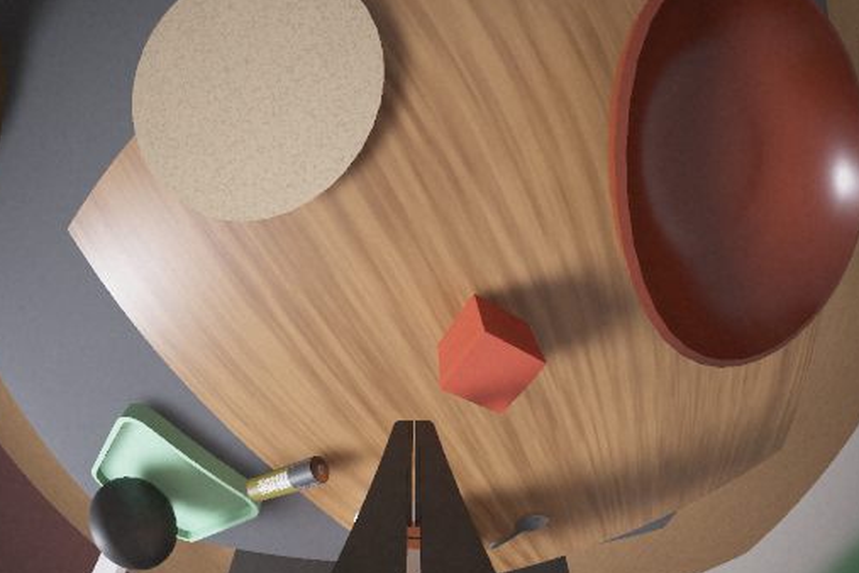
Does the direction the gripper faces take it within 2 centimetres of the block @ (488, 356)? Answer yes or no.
No

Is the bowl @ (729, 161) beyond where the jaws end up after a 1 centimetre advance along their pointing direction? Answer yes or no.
Yes

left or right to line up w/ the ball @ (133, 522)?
From what I can see, left.

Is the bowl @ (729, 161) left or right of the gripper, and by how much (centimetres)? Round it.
11 centimetres right, more or less.

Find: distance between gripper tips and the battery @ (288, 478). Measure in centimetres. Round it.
About 9 centimetres straight-line.

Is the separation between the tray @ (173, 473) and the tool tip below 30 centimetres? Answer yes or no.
Yes

